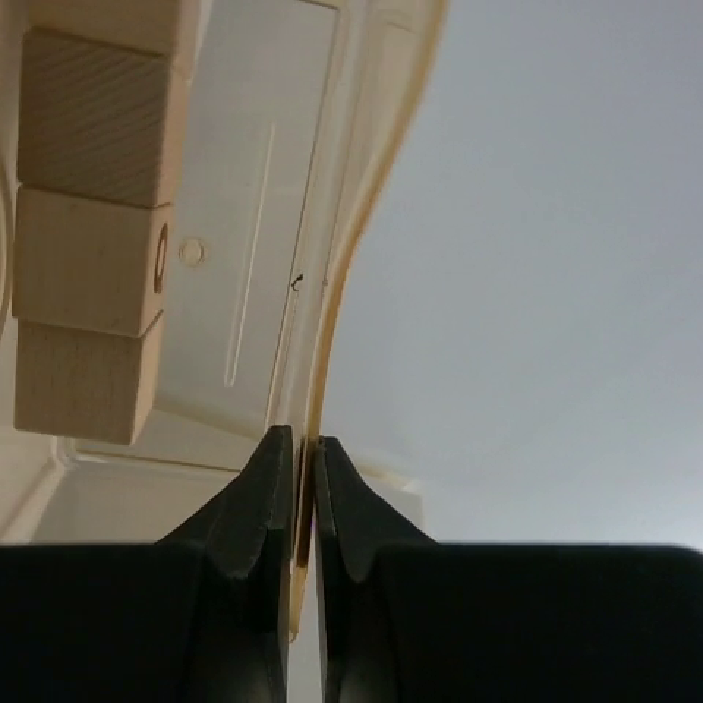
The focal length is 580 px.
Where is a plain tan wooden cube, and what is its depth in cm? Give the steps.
Position in the image: (101, 109)
Endpoints: (86, 197), (112, 47)
Size in the image = √((112 − 86)² + (197 − 47)²) = 152 px
Physical size ≈ 3.0 cm
Distance = focal length × physical size / size in the image = 580 × 3.0 / 152 = 11.4 cm
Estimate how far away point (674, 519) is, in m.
0.85
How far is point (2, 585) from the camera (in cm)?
3.2
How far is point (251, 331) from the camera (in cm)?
19.5
